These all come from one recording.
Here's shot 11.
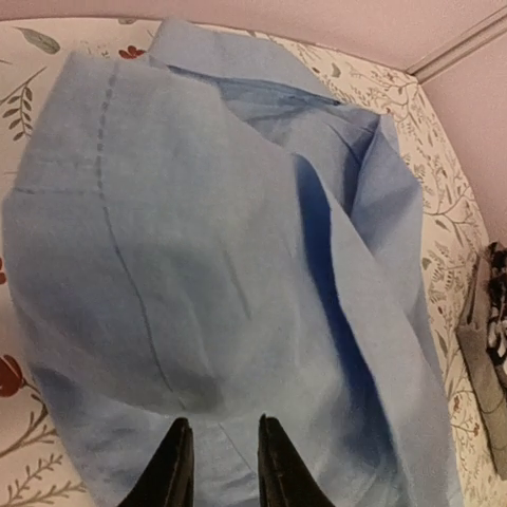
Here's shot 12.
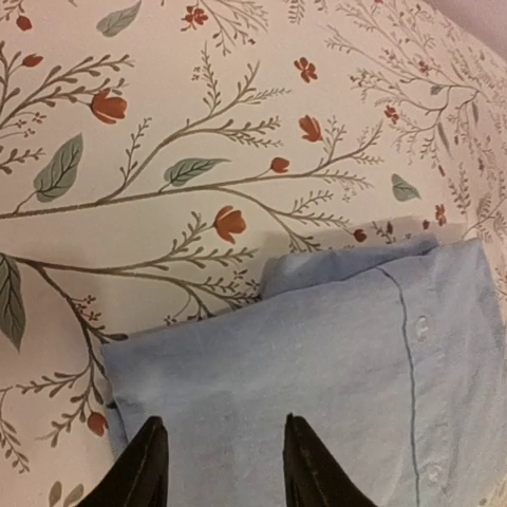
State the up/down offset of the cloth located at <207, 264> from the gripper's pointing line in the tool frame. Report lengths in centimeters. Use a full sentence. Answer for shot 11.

Looking through the wrist camera, the vertical separation between the gripper's forward line and the cloth located at <207, 264> is 5.1 centimetres up.

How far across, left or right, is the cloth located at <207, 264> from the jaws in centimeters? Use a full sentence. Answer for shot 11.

The sideways correction needed to align the end effector with the cloth located at <207, 264> is 0.4 centimetres left.

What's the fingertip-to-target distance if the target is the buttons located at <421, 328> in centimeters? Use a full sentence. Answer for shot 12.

The Euclidean distance from the gripper fingertips to the buttons located at <421, 328> is 12.1 centimetres.

